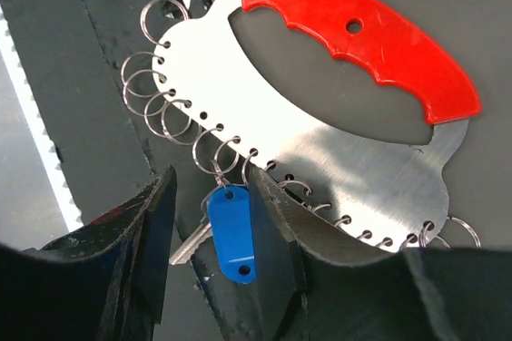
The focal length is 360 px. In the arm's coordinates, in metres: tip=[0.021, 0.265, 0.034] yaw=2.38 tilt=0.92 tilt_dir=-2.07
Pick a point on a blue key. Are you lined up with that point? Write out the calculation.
Blue key: at (232, 233)
Spot straight below the gripper: (228, 168)
Error right in the picture ≈ 0.006 m
Error up in the picture ≈ -0.028 m
Picture right, in the arm's axes = (cos(yaw), sin(yaw)) = (cos(2.38), sin(2.38)) = (-0.724, 0.690)
Picture up, in the arm's axes = (-sin(yaw), cos(yaw)) = (-0.690, -0.724)
Move = error right × picture right + error up × picture up = 0.006 × (-0.724, 0.690) + (-0.028) × (-0.690, -0.724) = (0.015, 0.024) m
New position = tip + move = (0.021, 0.265) + (0.015, 0.024) = (0.036, 0.289) m
Length of the move = √(0.015² + 0.024²) = 0.028 m
Lined up (within 0.02 m)? 0.028 ≥ 0.02, so no
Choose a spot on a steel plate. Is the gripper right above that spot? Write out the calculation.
Steel plate: at (330, 151)
Spot straight below the gripper: (228, 168)
Error right in the picture ≈ 0.047 m
Error up in the picture ≈ 0.010 m
Picture right, in the arm's axes = (cos(yaw), sin(yaw)) = (cos(2.38), sin(2.38)) = (-0.724, 0.690)
Picture up, in the arm's axes = (-sin(yaw), cos(yaw)) = (-0.690, -0.724)
Move = error right × picture right + error up × picture up = 0.047 × (-0.724, 0.690) + 0.010 × (-0.690, -0.724) = (-0.041, 0.025) m
New position = tip + move = (0.021, 0.265) + (-0.041, 0.025) = (-0.020, 0.290) m
Length of the move = √((-0.041)² + 0.025²) = 0.048 m
Lined up (within 0.02 m)? 0.048 ≥ 0.02, so no
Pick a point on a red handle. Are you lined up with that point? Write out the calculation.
Red handle: at (367, 42)
Spot straight below the gripper: (228, 168)
Error right in the picture ≈ 0.061 m
Error up in the picture ≈ 0.057 m
Picture right, in the arm's axes = (cos(yaw), sin(yaw)) = (cos(2.38), sin(2.38)) = (-0.724, 0.690)
Picture up, in the arm's axes = (-sin(yaw), cos(yaw)) = (-0.690, -0.724)
Move = error right × picture right + error up × picture up = 0.061 × (-0.724, 0.690) + 0.057 × (-0.690, -0.724) = (-0.083, 0.001) m
New position = tip + move = (0.021, 0.265) + (-0.083, 0.001) = (-0.062, 0.266) m
Length of the move = √((-0.083)² + 0.001²) = 0.083 m
Lined up (within 0.02 m)? 0.083 ≥ 0.02, so no
